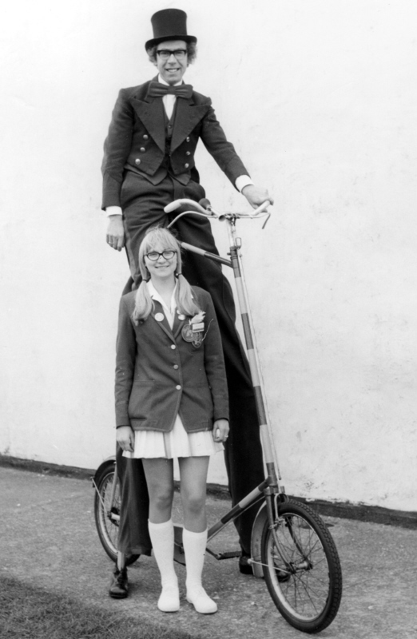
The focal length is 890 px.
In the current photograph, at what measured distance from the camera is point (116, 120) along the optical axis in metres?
3.90

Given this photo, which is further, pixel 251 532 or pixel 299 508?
pixel 251 532

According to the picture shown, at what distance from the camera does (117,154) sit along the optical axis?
3896mm

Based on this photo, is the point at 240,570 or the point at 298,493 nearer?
the point at 240,570

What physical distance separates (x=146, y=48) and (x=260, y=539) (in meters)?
2.19

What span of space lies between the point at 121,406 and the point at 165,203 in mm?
927

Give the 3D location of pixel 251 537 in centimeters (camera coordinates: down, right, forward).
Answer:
(91, 18, 372)

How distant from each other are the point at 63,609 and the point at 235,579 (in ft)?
2.56

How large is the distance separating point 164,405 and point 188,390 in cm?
11

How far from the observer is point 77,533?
15.5 ft

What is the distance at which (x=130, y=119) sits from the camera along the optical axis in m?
3.90

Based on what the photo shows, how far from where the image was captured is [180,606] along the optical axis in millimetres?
3617

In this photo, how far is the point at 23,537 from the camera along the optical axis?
4.64 m

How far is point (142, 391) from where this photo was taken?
359 cm

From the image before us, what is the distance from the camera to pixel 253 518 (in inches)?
156

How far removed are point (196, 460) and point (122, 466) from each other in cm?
48

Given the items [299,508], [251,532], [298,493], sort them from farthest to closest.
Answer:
1. [298,493]
2. [251,532]
3. [299,508]

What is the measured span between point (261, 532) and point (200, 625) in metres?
0.43

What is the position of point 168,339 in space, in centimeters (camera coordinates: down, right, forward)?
(8, -16, 360)

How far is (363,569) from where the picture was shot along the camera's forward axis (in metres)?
3.99

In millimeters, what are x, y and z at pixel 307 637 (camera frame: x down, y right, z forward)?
(1166, 365, 3277)

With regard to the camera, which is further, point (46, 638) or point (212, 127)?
point (212, 127)

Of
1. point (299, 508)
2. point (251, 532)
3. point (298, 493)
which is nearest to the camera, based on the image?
point (299, 508)
